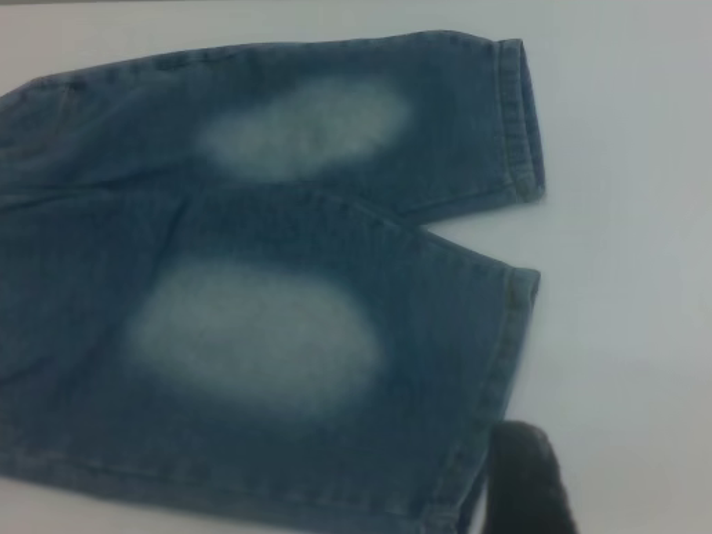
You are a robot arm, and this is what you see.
<question>What's the z-distance of the leg located at (260, 345) from the camera? Round it.</question>
<answer>52 cm.</answer>
<question>Depth to the spot at pixel (240, 225), please. Round it.</question>
<answer>58 cm.</answer>
<question>Say which is nearer to the lens: the spot at pixel (202, 428) or the spot at pixel (3, 173).</question>
<answer>The spot at pixel (202, 428).</answer>
<question>Distance of the spot at pixel (413, 295) from the lens? Round it.</question>
<answer>52 cm.</answer>
<question>Can you measure the spot at pixel (3, 173) to the spot at pixel (89, 393)? Round it.</question>
<answer>23 cm.</answer>
